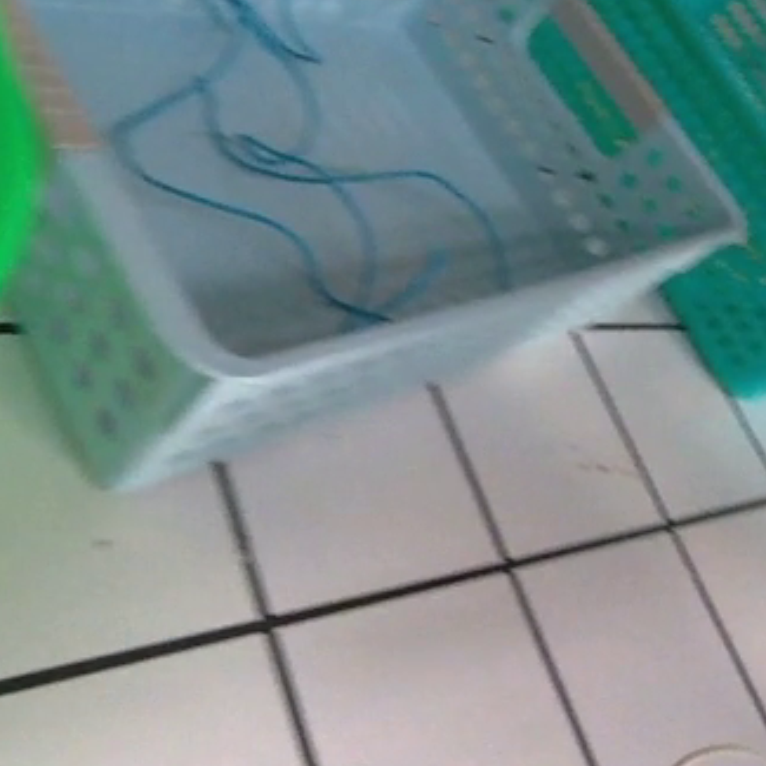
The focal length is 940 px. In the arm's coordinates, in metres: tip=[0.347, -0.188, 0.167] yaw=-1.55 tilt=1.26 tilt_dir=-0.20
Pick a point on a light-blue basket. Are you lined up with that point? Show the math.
Light-blue basket: pixel (434, 288)
Going straight down, the gripper lands: below the picture
Gap right in the picture ≈ 0.106 m
Gap up in the picture ≈ 0.238 m
Picture right, in the arm's axes = (cos(yaw), sin(yaw)) = (cos(-1.55), sin(-1.55)) = (0.021, -1.000)
Picture up, in the arm's axes = (-sin(yaw), cos(yaw)) = (1.000, 0.021)
Move = gap right * picture right + gap up * picture up = 0.106 * (0.021, -1.000) + 0.238 * (1.000, 0.021) = (0.240, -0.101) m
Goal = tip + move = (0.347, -0.188) + (0.240, -0.101) = (0.587, -0.289) m
Length of the move = sqrt(0.240^2 + (-0.101)^2) = 0.260 m
Lined up (within 0.02 m)? 0.260 >= 0.02, so no
